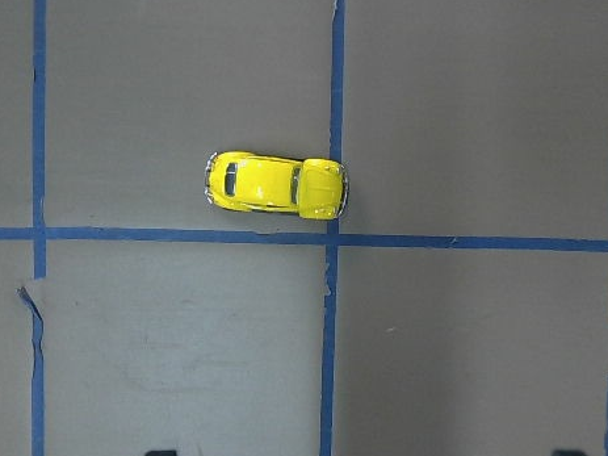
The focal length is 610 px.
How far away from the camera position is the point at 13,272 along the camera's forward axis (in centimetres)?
50.6

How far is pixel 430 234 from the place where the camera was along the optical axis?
505mm

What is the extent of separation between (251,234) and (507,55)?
25.7 centimetres

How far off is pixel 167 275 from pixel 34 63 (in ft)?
0.665

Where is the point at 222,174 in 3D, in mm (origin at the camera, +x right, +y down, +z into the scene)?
(-64, -42, 482)

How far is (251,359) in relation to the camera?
50.8 centimetres

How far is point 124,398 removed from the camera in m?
0.509

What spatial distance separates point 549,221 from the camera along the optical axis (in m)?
0.504

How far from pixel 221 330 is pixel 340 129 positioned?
0.638 feet

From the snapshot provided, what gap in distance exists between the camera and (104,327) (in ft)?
1.665

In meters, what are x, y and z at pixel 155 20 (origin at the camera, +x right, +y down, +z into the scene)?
(-0.120, -0.169, 0.500)

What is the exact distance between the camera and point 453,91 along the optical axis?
1.643ft

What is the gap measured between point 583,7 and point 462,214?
19.6 centimetres

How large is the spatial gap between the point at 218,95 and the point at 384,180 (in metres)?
0.153

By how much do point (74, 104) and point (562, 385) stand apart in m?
0.470

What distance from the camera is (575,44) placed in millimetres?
499

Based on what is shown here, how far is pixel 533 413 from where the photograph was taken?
1.669 ft

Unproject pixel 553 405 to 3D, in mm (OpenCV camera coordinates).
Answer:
(212, 151, 509)
